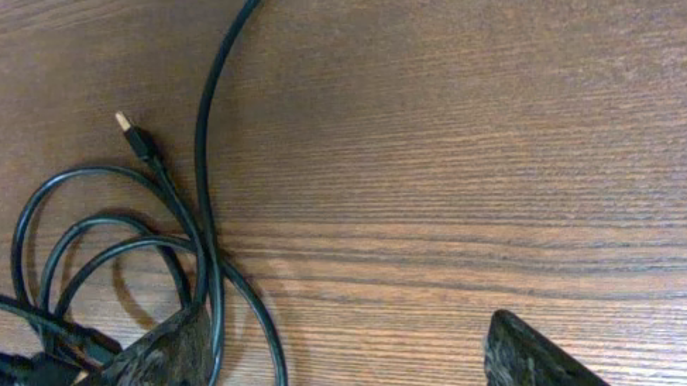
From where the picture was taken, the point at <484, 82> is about 8.0 in away.
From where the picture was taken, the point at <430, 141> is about 8.3 in away.
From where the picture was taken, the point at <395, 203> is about 8.4 in away.
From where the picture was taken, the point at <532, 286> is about 7.6 in away.
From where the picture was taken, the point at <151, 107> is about 10.6 in away.
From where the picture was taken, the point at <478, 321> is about 7.8 in away.
